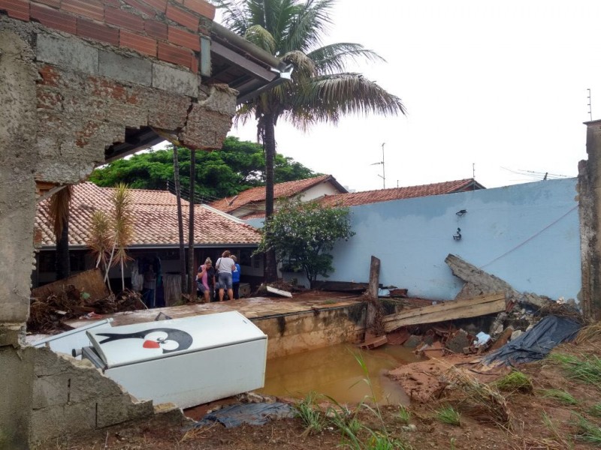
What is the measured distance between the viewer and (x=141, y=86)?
402cm

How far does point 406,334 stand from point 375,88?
7130mm

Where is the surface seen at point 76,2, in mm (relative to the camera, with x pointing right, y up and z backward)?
(-1889, 1877, -3639)

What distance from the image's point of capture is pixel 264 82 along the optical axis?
5152mm

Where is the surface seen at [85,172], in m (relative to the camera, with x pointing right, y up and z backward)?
(-1.82, 0.44, -3.65)

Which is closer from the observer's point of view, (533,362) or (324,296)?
(533,362)

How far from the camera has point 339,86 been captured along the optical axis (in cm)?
1273

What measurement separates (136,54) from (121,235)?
7631 millimetres

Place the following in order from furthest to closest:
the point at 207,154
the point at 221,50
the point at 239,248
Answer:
1. the point at 207,154
2. the point at 239,248
3. the point at 221,50

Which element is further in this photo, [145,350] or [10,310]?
[145,350]

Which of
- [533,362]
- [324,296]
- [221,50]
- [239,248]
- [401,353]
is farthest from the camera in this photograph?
[239,248]

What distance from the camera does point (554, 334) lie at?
8.18 meters

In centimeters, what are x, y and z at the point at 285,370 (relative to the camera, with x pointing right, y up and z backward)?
(-33, -331, -978)

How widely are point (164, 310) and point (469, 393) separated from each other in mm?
7680

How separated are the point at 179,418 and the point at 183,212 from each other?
1410 centimetres

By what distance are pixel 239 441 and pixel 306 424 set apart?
2.10 ft

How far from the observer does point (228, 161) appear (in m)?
27.5

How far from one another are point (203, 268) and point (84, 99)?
9102 millimetres

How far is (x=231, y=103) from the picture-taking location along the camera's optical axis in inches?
184

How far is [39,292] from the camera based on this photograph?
9.18 meters

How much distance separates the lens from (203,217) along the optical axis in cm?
1755

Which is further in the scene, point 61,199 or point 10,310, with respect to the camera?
point 61,199

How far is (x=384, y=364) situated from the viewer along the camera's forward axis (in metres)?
10.1
